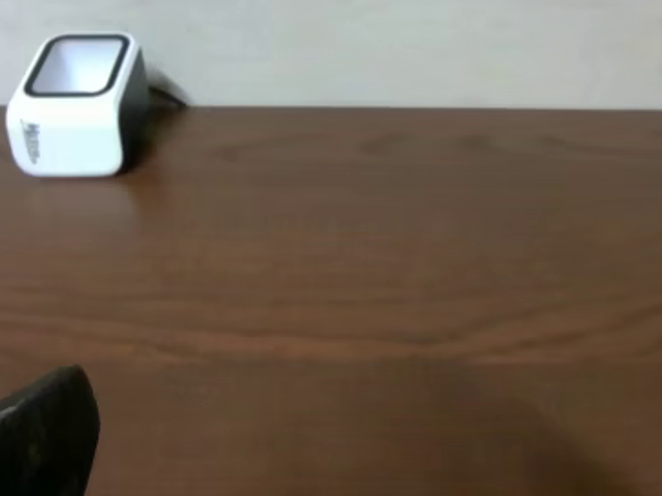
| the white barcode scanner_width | 4 in |
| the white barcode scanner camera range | 18 in |
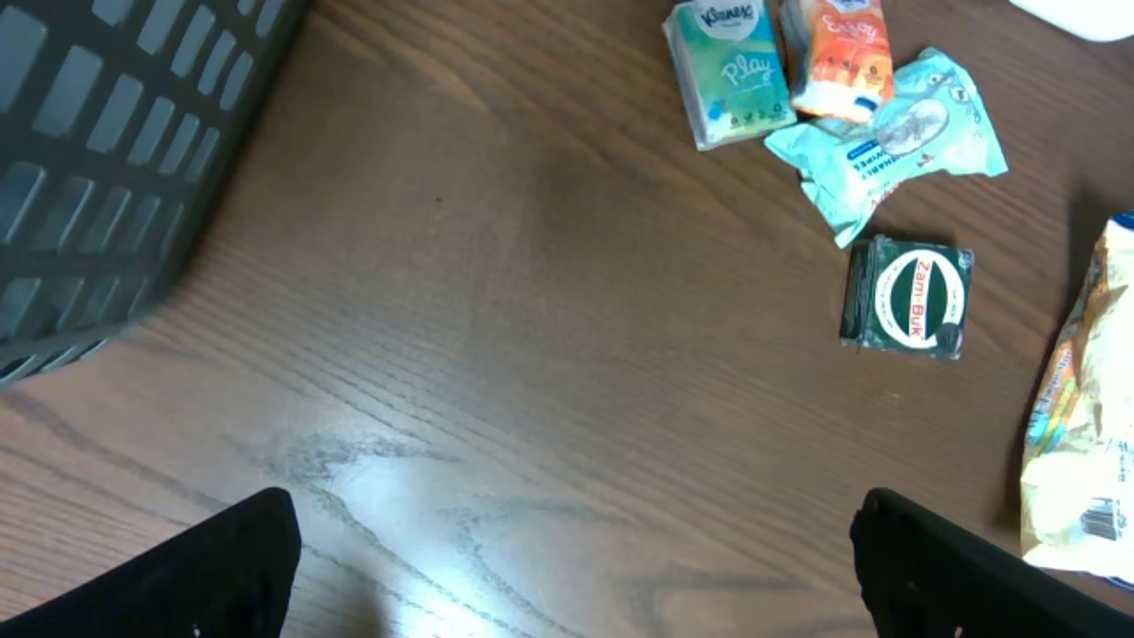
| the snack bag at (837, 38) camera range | 11 in |
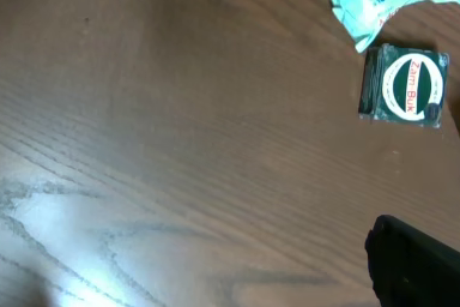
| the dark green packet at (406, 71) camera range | 13 in |
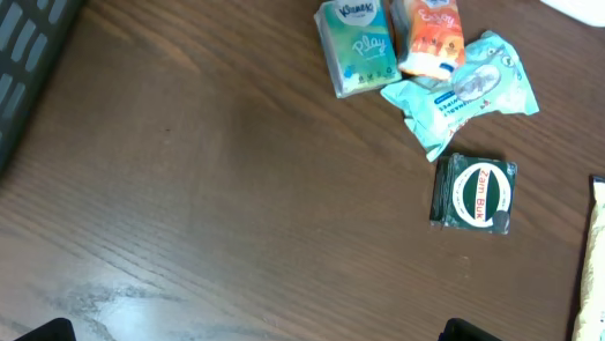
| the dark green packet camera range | 13 in |
